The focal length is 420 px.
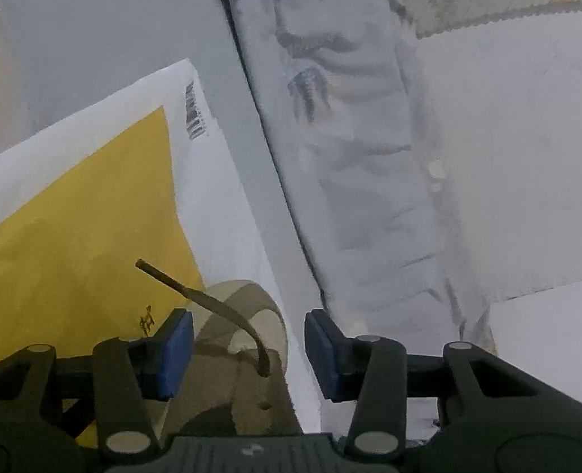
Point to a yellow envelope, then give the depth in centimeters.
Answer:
[31,273], 11.2 centimeters

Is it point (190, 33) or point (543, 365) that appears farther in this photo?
point (543, 365)

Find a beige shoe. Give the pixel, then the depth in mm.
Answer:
(245, 313), 221 mm

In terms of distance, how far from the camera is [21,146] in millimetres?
106

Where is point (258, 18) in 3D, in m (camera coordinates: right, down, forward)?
(-0.033, -0.251, 0.439)

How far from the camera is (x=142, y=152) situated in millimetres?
172

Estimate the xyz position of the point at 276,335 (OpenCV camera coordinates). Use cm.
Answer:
(-0.8, 5.6, 23.6)

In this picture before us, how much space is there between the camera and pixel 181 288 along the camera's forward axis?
0.21 metres

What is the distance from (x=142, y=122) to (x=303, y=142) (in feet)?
1.47

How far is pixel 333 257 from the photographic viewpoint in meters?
0.65

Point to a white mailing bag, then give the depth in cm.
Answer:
(222, 183), 26.7 cm

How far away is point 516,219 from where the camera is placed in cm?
134.5

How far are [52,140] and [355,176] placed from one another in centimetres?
62.8

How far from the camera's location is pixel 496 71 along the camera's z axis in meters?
1.08

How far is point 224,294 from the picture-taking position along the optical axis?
223mm

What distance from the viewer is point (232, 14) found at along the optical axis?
394mm

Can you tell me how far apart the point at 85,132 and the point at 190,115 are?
95 mm

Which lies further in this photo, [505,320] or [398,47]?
[505,320]

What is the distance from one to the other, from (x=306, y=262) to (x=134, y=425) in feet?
1.58
